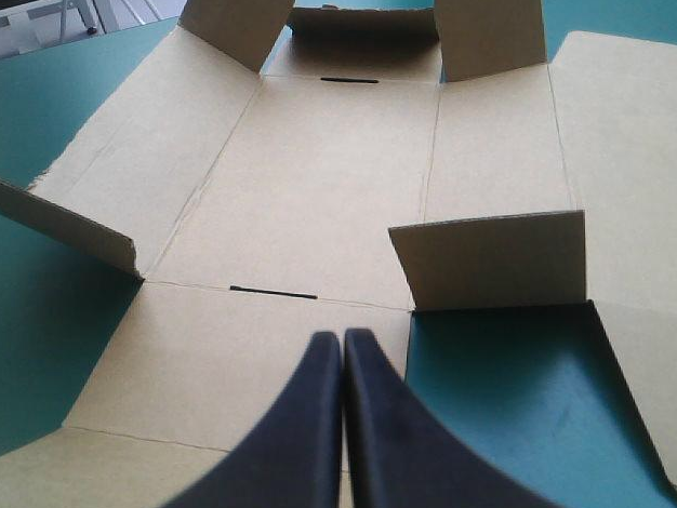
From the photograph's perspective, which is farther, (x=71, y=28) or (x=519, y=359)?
(x=71, y=28)

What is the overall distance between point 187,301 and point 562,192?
278 mm

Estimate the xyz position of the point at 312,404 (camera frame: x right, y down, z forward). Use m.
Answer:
(-0.004, 0.024, 0.086)

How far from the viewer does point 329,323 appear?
1.072 feet

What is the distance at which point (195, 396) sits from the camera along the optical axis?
0.978ft

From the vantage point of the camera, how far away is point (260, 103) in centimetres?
50.6

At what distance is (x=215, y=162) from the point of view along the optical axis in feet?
1.458

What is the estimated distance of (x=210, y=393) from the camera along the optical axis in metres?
0.299

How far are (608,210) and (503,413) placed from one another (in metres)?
0.184

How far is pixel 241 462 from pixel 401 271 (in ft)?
0.941

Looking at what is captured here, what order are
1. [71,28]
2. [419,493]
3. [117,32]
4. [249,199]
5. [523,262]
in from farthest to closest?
[71,28] → [117,32] → [249,199] → [523,262] → [419,493]

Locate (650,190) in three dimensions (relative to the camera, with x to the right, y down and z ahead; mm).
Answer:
(228, -47, 395)

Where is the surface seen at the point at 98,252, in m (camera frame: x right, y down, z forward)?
(-0.148, -0.001, 0.333)

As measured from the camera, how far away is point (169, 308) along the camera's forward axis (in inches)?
13.42

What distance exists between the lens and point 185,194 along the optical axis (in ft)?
1.337

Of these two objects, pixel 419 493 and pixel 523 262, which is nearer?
pixel 419 493

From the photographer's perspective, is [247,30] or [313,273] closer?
[313,273]

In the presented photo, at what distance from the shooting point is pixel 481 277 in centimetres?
30.2

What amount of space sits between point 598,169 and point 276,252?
25.5cm

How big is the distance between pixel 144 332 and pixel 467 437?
0.642 feet

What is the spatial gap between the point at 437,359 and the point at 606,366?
0.091 meters

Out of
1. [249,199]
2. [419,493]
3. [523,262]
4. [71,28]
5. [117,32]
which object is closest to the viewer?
[419,493]

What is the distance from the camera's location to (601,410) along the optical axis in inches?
11.16
